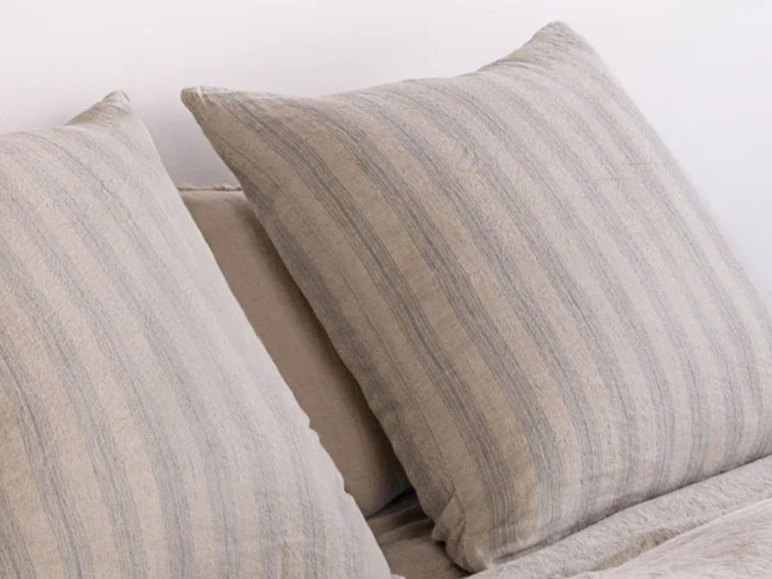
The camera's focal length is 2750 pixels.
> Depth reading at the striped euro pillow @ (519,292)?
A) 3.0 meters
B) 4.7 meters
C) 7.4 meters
A
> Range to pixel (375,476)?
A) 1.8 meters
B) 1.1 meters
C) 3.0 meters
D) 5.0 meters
C
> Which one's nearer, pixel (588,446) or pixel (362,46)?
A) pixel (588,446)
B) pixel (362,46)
A
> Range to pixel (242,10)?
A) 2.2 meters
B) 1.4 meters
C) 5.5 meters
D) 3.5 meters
D
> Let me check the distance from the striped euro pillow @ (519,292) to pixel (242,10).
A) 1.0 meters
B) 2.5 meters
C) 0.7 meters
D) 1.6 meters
C
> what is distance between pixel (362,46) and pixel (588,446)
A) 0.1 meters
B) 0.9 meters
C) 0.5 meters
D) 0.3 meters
B
